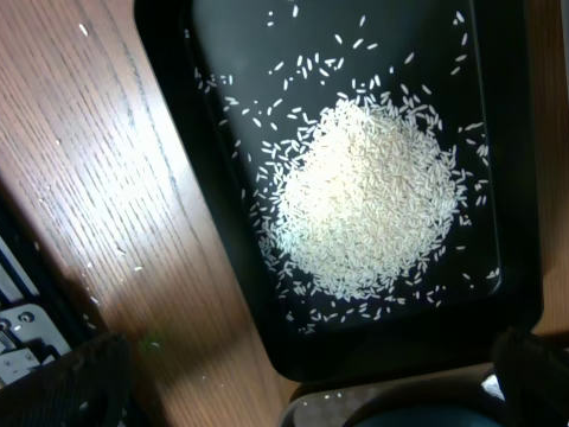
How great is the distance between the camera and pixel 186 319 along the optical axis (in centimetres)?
31.8

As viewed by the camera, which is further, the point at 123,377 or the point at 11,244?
the point at 11,244

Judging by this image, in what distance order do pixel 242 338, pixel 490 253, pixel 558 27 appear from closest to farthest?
pixel 558 27, pixel 490 253, pixel 242 338

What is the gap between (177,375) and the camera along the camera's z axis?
0.344 meters

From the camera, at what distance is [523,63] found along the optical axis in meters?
0.212

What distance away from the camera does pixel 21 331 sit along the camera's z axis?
0.297m

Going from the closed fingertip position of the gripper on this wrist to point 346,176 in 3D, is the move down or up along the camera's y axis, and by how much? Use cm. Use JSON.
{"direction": "up", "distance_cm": 5.9}

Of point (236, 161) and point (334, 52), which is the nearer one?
point (334, 52)

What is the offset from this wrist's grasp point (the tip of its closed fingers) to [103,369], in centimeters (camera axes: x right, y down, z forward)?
(-4.5, 0.0, -0.9)

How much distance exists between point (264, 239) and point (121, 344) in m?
0.184

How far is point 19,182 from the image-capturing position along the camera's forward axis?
280 mm

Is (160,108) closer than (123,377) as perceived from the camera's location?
No

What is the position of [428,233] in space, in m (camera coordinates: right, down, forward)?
(0.102, 0.014, 0.265)

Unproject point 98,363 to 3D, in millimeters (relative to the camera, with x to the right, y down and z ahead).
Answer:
(-40, 32, 84)

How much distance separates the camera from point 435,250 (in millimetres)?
270

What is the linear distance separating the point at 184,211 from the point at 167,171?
0.031m

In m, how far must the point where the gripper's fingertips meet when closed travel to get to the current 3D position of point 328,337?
0.223

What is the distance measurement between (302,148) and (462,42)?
0.114 m

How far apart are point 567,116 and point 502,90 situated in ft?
0.161

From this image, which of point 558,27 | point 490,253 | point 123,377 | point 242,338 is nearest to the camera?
point 123,377

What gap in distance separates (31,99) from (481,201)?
11.96 inches

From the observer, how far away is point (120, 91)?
0.816ft

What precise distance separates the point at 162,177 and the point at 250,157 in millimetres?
63

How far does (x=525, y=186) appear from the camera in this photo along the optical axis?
240mm

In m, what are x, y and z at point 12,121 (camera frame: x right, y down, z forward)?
(-0.179, -0.060, 0.263)

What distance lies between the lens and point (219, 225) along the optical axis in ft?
0.849

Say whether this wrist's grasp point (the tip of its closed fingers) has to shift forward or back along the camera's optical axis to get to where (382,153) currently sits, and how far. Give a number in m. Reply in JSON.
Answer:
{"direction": "forward", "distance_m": 0.151}
